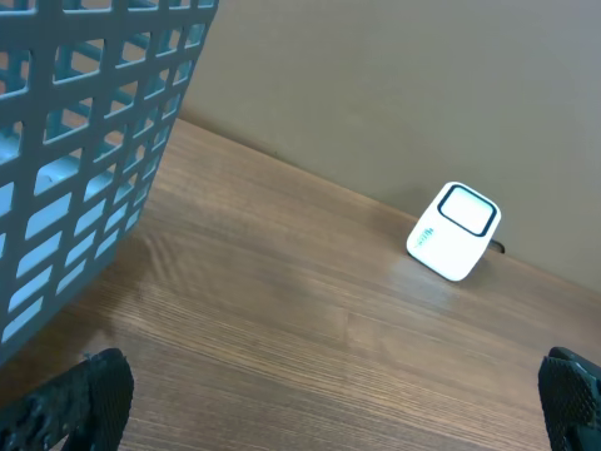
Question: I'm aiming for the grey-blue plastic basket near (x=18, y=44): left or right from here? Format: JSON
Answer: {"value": "left"}

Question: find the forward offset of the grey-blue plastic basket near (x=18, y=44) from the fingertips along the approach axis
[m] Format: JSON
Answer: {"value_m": 0.047}

